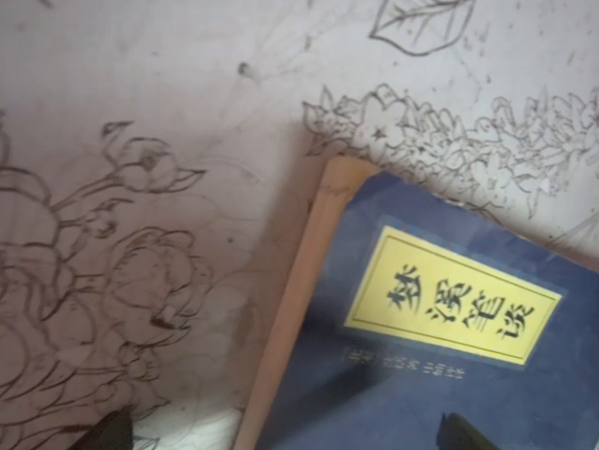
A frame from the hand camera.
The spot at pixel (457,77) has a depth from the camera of 11.6 cm.
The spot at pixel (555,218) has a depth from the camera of 14.9 cm.
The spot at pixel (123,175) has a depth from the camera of 8.2 cm.
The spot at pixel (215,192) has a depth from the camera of 9.1 cm.
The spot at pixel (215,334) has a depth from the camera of 9.7 cm.
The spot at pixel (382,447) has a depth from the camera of 11.7 cm.
